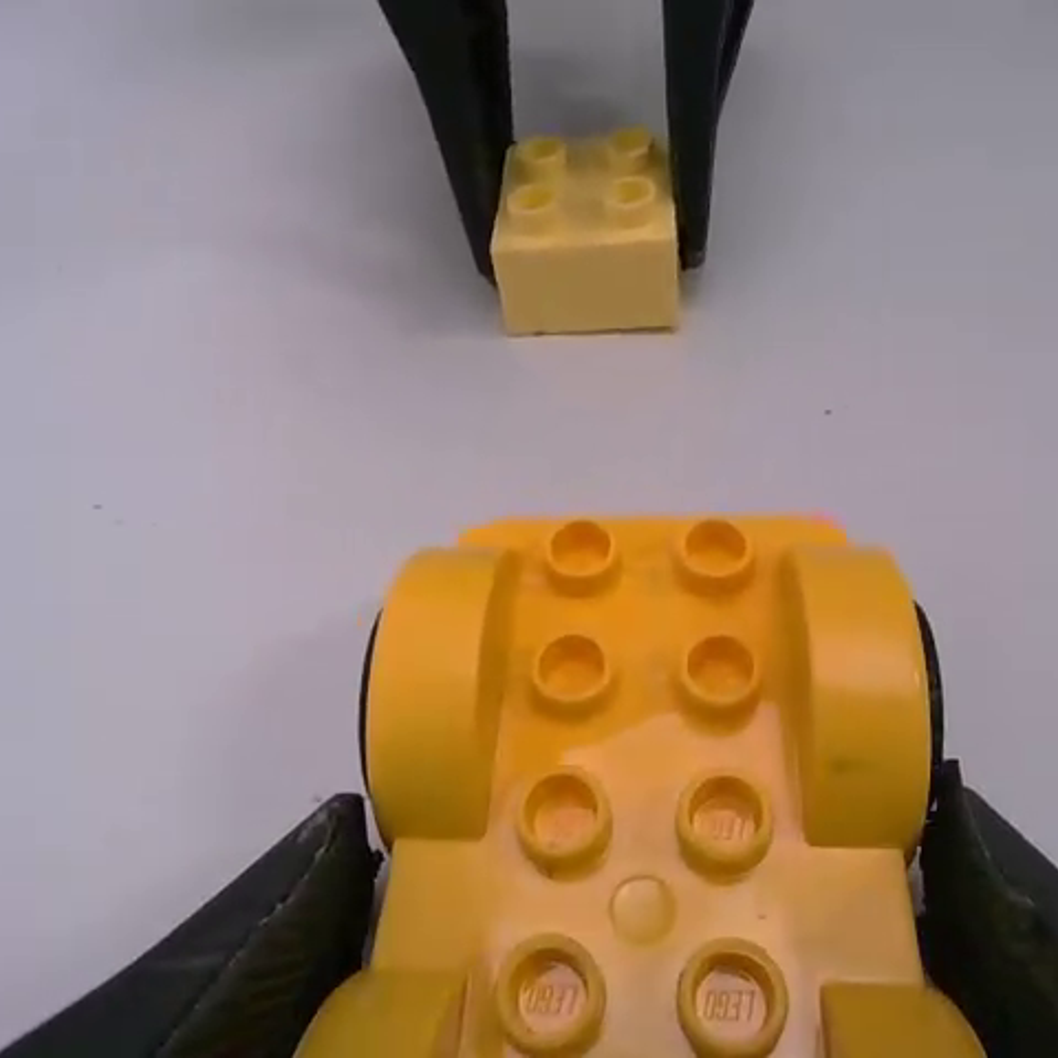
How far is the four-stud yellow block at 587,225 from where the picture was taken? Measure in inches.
~5.9 inches
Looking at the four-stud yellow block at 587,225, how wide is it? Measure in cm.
~3.2 centimetres
